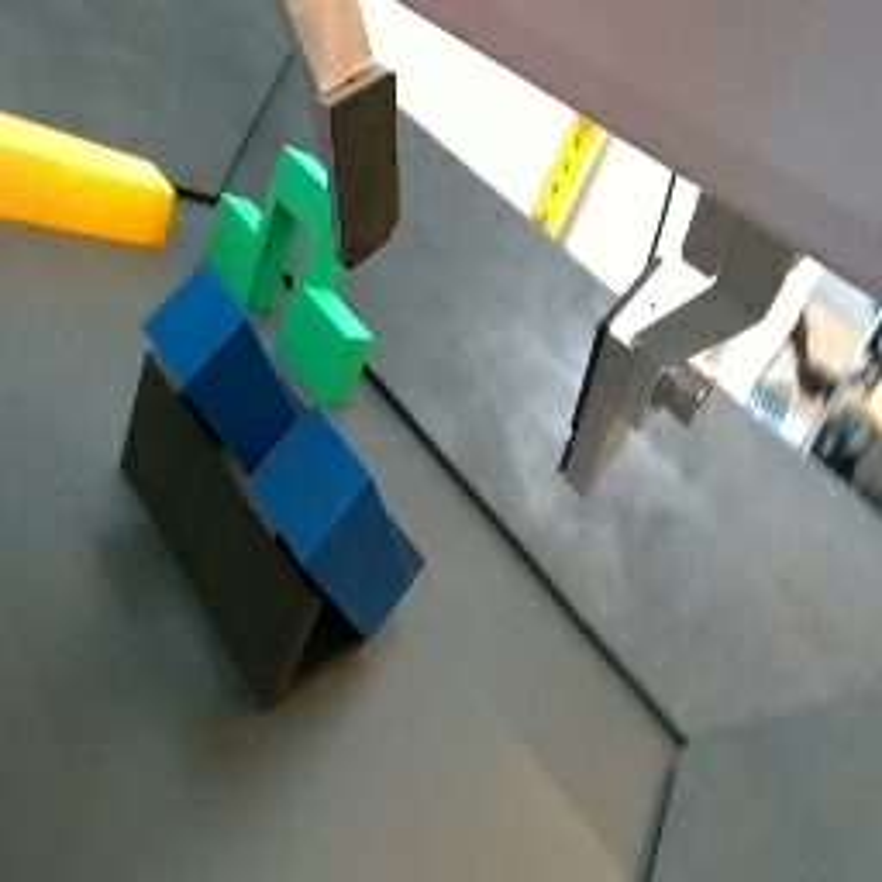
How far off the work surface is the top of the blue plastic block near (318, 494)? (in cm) 9.1
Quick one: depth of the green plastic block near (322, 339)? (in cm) 39.0
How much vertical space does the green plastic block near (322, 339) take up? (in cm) 4.4
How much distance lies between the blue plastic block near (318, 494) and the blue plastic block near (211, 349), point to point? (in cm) 6.2
